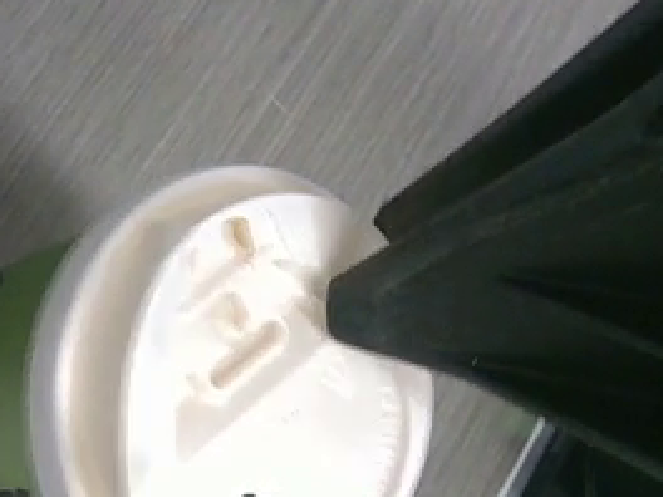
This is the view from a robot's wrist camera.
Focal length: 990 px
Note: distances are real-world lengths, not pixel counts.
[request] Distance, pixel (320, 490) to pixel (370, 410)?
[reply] 1.9 cm
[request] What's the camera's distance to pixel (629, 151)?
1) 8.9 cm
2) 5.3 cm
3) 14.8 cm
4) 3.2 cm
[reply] 3
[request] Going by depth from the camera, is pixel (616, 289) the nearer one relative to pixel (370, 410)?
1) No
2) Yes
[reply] 2
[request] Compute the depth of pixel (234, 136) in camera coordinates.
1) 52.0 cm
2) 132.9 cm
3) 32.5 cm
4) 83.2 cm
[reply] 3
